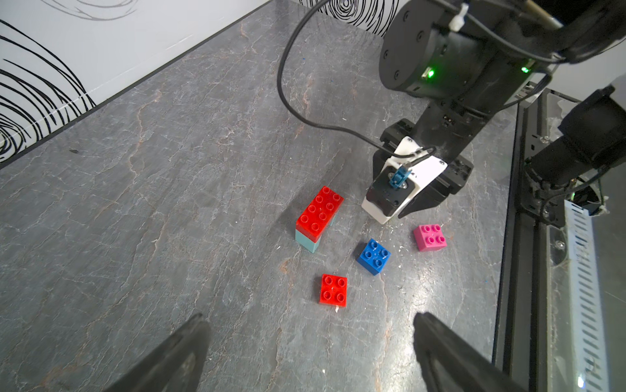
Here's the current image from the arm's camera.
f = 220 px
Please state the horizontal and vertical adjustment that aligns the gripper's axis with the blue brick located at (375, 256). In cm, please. right 8.6 cm; down 11.1 cm
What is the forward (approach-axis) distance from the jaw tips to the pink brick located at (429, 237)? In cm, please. around 18.8 cm
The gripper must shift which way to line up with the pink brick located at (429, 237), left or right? right
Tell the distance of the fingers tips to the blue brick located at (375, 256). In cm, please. around 21.7 cm
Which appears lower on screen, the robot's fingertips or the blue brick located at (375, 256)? the robot's fingertips
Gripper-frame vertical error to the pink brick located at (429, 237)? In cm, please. down 9.8 cm
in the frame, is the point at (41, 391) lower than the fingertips yes
